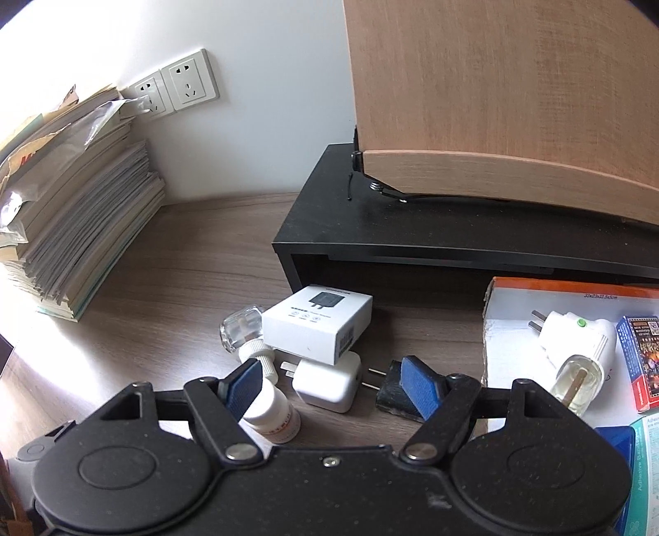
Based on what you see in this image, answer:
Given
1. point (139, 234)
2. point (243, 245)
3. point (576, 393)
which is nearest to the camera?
point (576, 393)

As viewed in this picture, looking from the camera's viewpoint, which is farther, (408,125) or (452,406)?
(408,125)

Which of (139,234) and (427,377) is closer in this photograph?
(427,377)

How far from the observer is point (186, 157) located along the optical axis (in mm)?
437

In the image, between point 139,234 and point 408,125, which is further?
point 139,234

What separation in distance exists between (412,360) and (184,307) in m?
0.275

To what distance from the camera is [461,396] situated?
78 millimetres

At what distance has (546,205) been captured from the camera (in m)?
0.210

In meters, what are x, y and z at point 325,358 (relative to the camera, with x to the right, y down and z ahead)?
(-0.003, 0.045, 0.196)

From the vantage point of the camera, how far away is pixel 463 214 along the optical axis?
0.721 feet

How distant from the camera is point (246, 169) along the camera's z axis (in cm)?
43.6

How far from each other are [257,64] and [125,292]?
0.352 metres

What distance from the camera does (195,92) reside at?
1.127 feet

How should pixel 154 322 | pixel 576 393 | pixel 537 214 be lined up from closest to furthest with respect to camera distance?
1. pixel 576 393
2. pixel 537 214
3. pixel 154 322

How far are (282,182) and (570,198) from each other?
381mm

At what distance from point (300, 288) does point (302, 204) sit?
2.92 inches

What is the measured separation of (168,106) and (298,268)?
1.193 ft

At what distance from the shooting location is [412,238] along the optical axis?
0.694 feet

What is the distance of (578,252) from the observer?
17.3 cm

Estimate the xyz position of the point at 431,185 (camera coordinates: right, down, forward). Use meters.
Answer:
(0.079, -0.081, 0.223)

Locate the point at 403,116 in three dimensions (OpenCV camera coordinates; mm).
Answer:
(57, -137, 211)

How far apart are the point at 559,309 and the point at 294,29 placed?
40.4cm

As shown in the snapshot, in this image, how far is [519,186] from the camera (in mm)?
200
